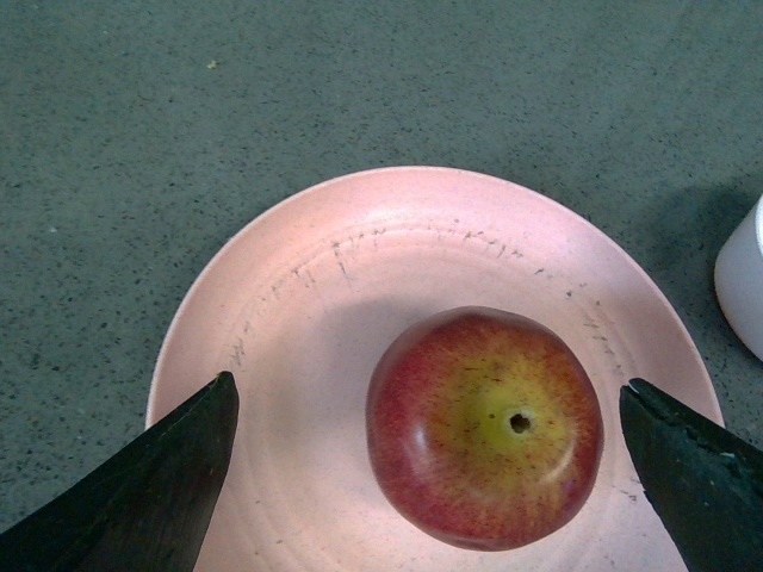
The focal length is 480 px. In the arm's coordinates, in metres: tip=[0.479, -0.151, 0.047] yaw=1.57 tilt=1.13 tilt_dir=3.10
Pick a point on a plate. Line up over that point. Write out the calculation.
Plate: pixel (311, 298)
Where the gripper would land: (389, 455)
Gap right in the image ≈ -0.031 m
Gap up in the image ≈ 0.083 m
Image right, in the arm's axes = (cos(yaw), sin(yaw)) = (cos(1.57), sin(1.57)) = (0.001, 1.000)
Image up, in the arm's axes = (-sin(yaw), cos(yaw)) = (-1.000, 0.001)
Move = gap right * image right + gap up * image up = -0.031 * (0.001, 1.000) + 0.083 * (-1.000, 0.001) = (-0.083, -0.031) m
Goal = tip + move = (0.479, -0.151) + (-0.083, -0.031) = (0.396, -0.182) m
Length of the move = sqrt((-0.083)^2 + (-0.031)^2) = 0.089 m
Already lined up (within 0.02 m)? 0.089 >= 0.02, so no
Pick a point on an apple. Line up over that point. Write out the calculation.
Apple: pixel (482, 426)
Where the gripper would land: (389, 455)
Gap right in the image ≈ 0.023 m
Gap up in the image ≈ 0.004 m
Image right, in the arm's axes = (cos(yaw), sin(yaw)) = (cos(1.57), sin(1.57)) = (0.001, 1.000)
Image up, in the arm's axes = (-sin(yaw), cos(yaw)) = (-1.000, 0.001)
Move = gap right * image right + gap up * image up = 0.023 * (0.001, 1.000) + 0.004 * (-1.000, 0.001) = (-0.004, 0.023) m
Goal = tip + move = (0.479, -0.151) + (-0.004, 0.023) = (0.475, -0.128) m
Length of the move = sqrt((-0.004)^2 + 0.023^2) = 0.023 m
Already lined up (within 0.02 m)? 0.023 >= 0.02, so no
